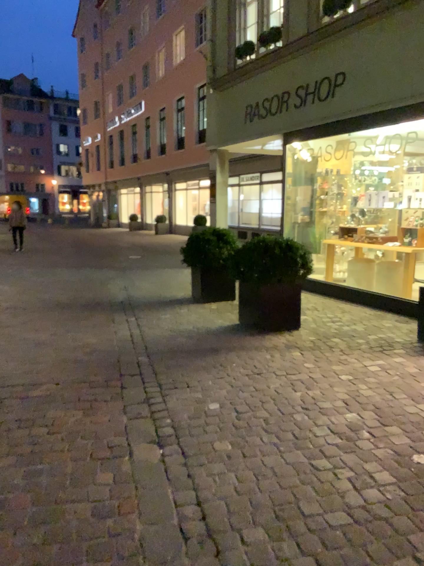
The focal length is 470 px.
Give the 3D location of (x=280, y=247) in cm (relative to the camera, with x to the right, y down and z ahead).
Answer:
(68, -29, 462)

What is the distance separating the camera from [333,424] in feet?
8.93

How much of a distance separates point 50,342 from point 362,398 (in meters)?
2.75

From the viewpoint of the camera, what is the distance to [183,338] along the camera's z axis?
4602 mm

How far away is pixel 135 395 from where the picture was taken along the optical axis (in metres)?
3.19

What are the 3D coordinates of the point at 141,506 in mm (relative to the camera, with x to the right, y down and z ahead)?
(-298, 979, 2008)

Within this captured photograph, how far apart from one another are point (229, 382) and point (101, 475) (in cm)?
139

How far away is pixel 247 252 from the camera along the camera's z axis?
470 cm

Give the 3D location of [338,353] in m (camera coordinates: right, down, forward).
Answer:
(1.08, 0.65, 3.99)

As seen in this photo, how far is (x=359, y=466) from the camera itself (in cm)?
229

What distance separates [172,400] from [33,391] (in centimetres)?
94

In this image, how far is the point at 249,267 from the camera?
4.72 metres

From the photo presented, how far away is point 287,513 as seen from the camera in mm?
1968

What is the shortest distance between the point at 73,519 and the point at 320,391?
1.86m

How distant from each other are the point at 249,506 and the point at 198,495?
0.77 ft

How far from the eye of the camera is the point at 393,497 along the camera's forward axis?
2.05 m

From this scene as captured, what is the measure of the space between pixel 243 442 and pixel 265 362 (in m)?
1.34

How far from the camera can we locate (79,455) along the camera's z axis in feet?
7.81
